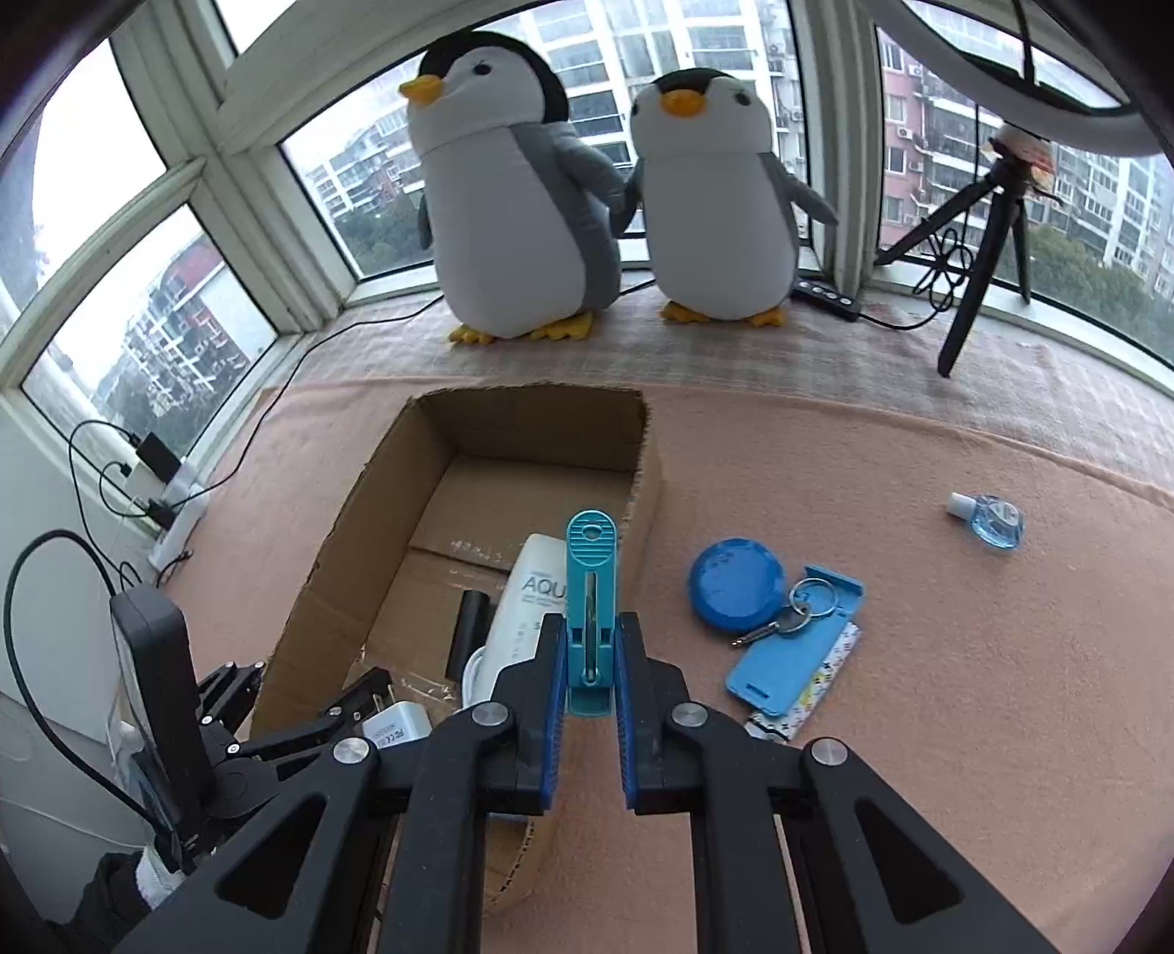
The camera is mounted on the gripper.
Question: Exceeds 0.028 m in width: the teal clip?
A. No
B. Yes
Answer: A. No

Question: What length does the teal clip have?
A. 0.057 m
B. 0.032 m
C. 0.018 m
D. 0.010 m
Answer: A. 0.057 m

Question: How far apart, point to point, are the cardboard box at pixel (331, 573) and the counter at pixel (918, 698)?
A. 0.169 m
B. 0.086 m
C. 0.332 m
D. 0.651 m
Answer: C. 0.332 m

Question: Which of the counter or the cardboard box is the shorter distance from the camera?
A. the cardboard box
B. the counter
Answer: B. the counter

